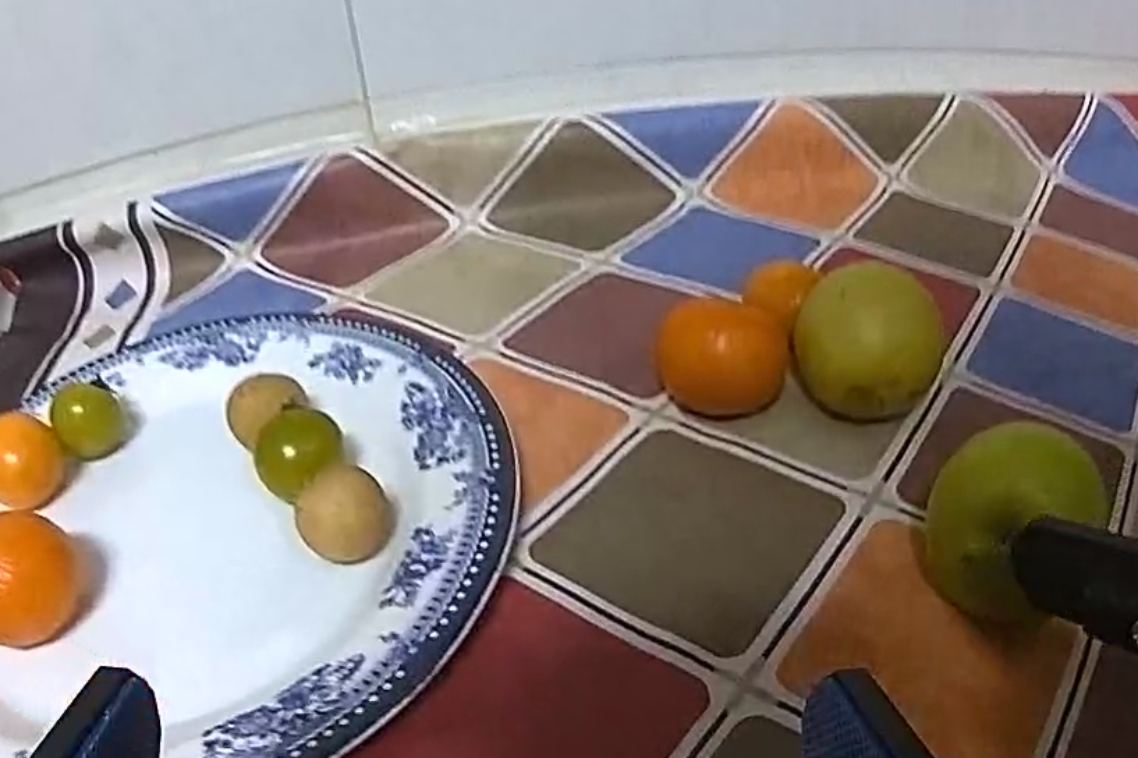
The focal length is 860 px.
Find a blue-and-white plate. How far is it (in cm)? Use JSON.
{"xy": [269, 654], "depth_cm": 21.3}
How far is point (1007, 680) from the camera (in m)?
0.176
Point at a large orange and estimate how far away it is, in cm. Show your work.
Location: (718, 353)
Edge pixels: (656, 358), (786, 358)
Size in the image = 786 − 656 = 130 px
True size ≈ 4.1 cm
Depth = focal length × true size ÷ size in the image = 860 × 4.1 ÷ 130 = 27.1 cm
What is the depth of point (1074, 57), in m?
0.396
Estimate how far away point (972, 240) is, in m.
0.344
